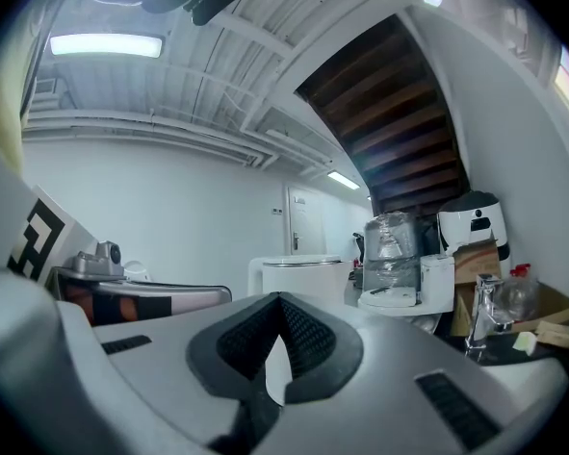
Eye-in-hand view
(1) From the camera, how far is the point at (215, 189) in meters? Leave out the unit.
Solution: 1.97
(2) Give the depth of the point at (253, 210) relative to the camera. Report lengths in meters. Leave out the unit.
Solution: 2.31
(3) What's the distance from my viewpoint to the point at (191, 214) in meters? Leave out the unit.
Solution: 1.73
